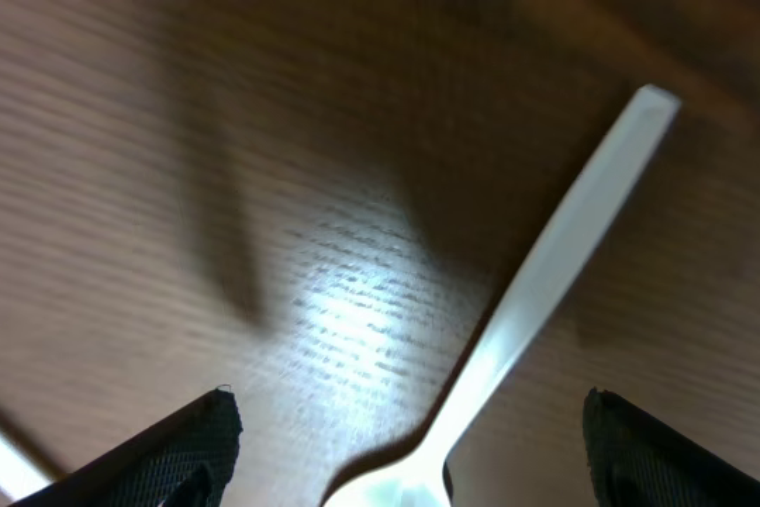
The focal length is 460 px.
To line the hand up with the pale utensil at (404, 485), how far left or right, and how far up or down?
Answer: 0.0 centimeters to the right, then 4.2 centimeters down
What's the along-axis gap between the gripper tips and the pale utensil at (404, 485)?
Answer: 1.6 centimeters
